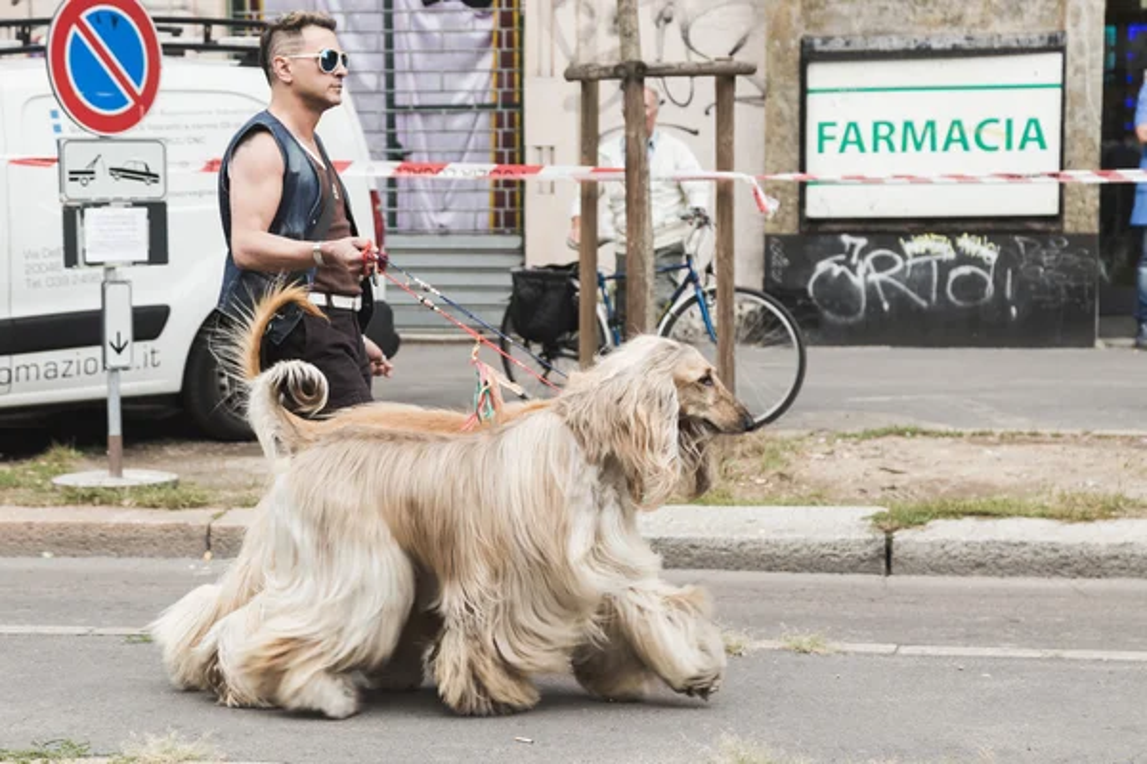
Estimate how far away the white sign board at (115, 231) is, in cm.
1448.6
